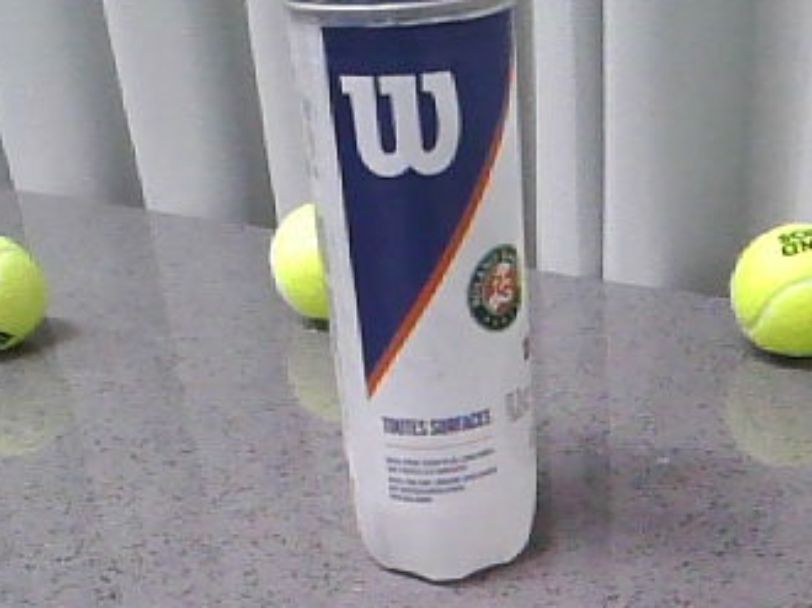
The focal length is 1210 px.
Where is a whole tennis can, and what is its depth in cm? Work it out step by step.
Position in the image: (419, 269)
Edge pixels: (328, 281), (524, 271)
Apparent size = sqrt((524 - 328)**2 + (281 - 271)**2) = 196 px
Physical size ~ 6.8 cm
Depth = focal length * physical size / apparent size = 1210 * 6.8 / 196 = 42.0 cm
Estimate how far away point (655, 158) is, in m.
0.70
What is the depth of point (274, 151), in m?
0.85
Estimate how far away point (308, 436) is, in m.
0.58
